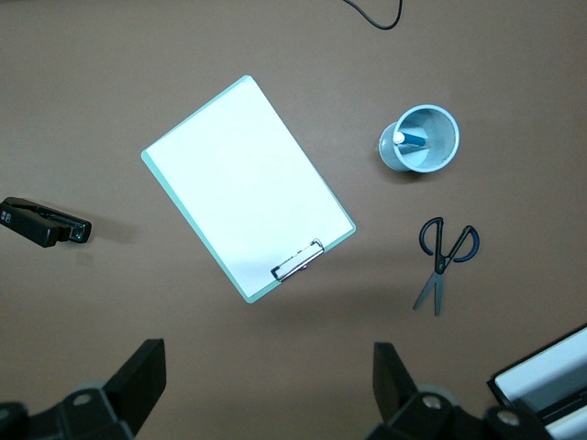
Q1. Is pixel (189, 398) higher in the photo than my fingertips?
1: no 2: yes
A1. 1

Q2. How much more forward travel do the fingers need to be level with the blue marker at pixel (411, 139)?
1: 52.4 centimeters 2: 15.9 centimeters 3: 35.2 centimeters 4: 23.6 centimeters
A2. 3

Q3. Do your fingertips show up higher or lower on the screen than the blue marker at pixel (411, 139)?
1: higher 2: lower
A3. 2

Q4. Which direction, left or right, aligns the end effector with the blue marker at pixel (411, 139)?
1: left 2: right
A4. 2

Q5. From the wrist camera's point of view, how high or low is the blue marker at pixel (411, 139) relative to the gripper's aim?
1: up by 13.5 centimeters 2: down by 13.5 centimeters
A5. 1

